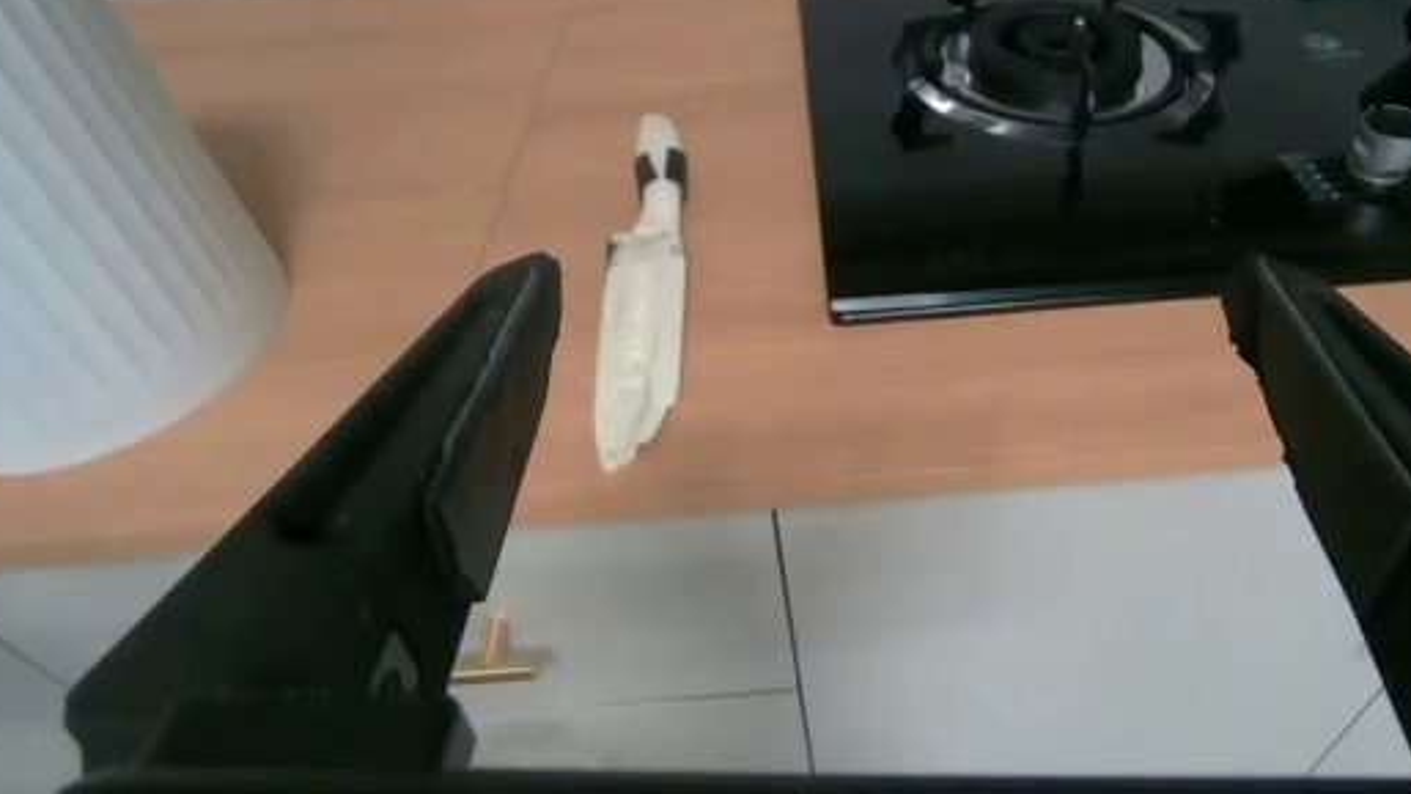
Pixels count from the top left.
**Question:** Jaw opening for the knife in centimetres? No need to be exact. Format: JSON
**Answer:** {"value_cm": 4}

**Question:** Looking at this photo, what's the depth of the knife in centimetres? No need to be exact. Format: JSON
**Answer:** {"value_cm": 41}

